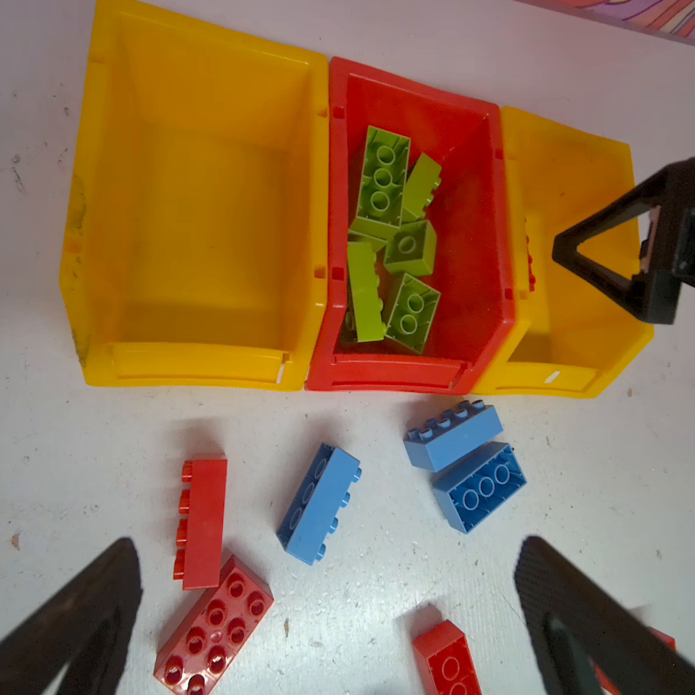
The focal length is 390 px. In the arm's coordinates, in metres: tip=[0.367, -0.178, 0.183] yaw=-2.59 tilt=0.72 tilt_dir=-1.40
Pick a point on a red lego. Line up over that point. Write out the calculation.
Red lego: at (211, 635)
Spot straight below the gripper: (243, 477)
Offset right in the image ≈ -0.017 m
Offset up in the image ≈ -0.079 m
Image right, in the arm's axes = (cos(yaw), sin(yaw)) = (cos(-2.59), sin(-2.59)) = (-0.852, -0.524)
Image up, in the arm's axes = (-sin(yaw), cos(yaw)) = (0.524, -0.852)
Move = offset right × image right + offset up × image up = -0.017 × (-0.852, -0.524) + (-0.079) × (0.524, -0.852) = (-0.027, 0.076) m
New position = tip + move = (0.367, -0.178) + (-0.027, 0.076) = (0.340, -0.102) m
Length of the move = √((-0.027)² + 0.076²) = 0.081 m
Lined up before the move (within 0.02 m)? 0.081 ≥ 0.02, so no
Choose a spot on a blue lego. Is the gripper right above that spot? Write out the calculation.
Blue lego: at (335, 469)
Spot straight below the gripper: (243, 477)
Offset right in the image ≈ 0.052 m
Offset up in the image ≈ 0.006 m
Image right, in the arm's axes = (cos(yaw), sin(yaw)) = (cos(-2.59), sin(-2.59)) = (-0.852, -0.524)
Image up, in the arm's axes = (-sin(yaw), cos(yaw)) = (0.524, -0.852)
Move = offset right × image right + offset up × image up = 0.052 × (-0.852, -0.524) + 0.006 × (0.524, -0.852) = (-0.041, -0.032) m
New position = tip + move = (0.367, -0.178) + (-0.041, -0.032) = (0.326, -0.210) m
Length of the move = √((-0.041)² + (-0.032)²) = 0.052 m
Lined up (within 0.02 m)? 0.052 ≥ 0.02, so no
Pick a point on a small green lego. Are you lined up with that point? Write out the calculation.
Small green lego: at (408, 256)
Spot straight below the gripper: (243, 477)
Offset right in the image ≈ 0.110 m
Offset up in the image ≈ 0.144 m
Image right, in the arm's axes = (cos(yaw), sin(yaw)) = (cos(-2.59), sin(-2.59)) = (-0.852, -0.524)
Image up, in the arm's axes = (-sin(yaw), cos(yaw)) = (0.524, -0.852)
Move = offset right × image right + offset up × image up = 0.110 × (-0.852, -0.524) + 0.144 × (0.524, -0.852) = (-0.018, -0.180) m
New position = tip + move = (0.367, -0.178) + (-0.018, -0.180) = (0.349, -0.358) m
Length of the move = √((-0.018)² + (-0.180)²) = 0.181 m
Lined up (within 0.02 m)? 0.181 ≥ 0.02, so no
